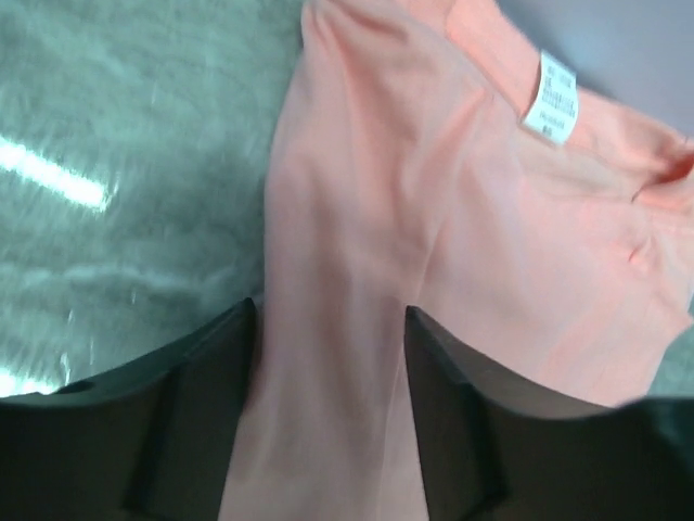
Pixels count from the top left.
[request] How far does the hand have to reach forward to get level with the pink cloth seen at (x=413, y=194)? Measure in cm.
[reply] ~4.6 cm
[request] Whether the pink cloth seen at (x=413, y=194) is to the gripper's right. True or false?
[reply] True
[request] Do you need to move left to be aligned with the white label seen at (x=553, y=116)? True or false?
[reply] False
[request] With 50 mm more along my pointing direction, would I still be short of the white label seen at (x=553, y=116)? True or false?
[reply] True
